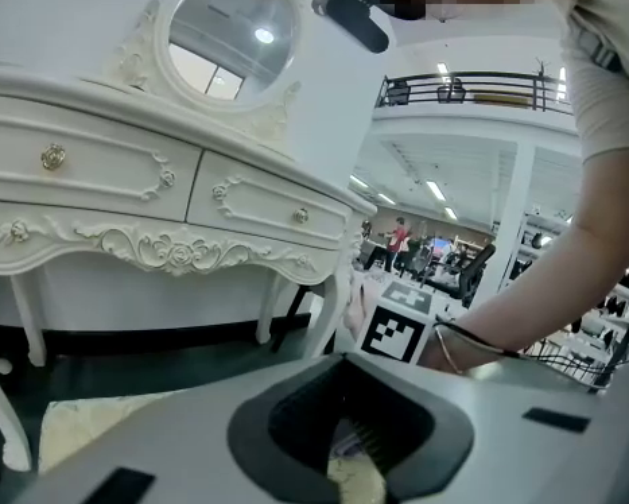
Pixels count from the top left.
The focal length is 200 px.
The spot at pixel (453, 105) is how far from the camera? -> Somewhere near 79.1 in.
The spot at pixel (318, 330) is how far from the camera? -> Somewhere near 26.4 in.
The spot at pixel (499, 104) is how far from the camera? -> Somewhere near 68.5 in.
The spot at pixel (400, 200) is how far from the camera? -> Somewhere near 206.7 in.
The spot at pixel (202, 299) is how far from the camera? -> Somewhere near 30.7 in.
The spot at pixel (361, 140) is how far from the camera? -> Somewhere near 41.1 in.
